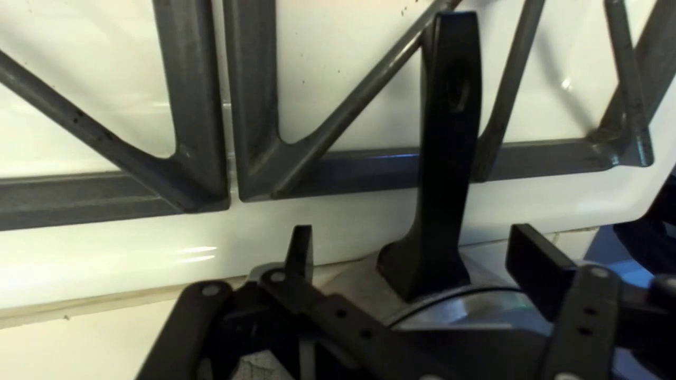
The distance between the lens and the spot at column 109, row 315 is 0.19 m.
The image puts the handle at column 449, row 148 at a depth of 0.13 m.
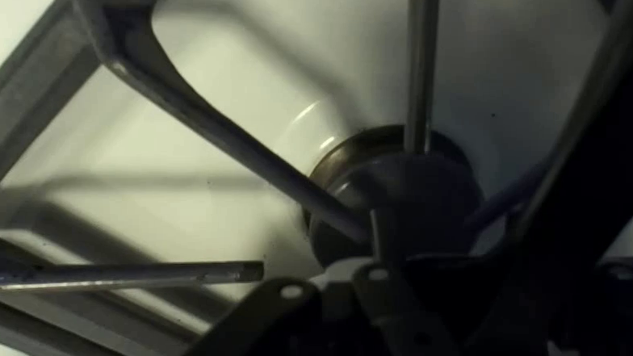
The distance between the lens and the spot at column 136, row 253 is 0.25 m.
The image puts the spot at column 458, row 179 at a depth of 0.21 m.
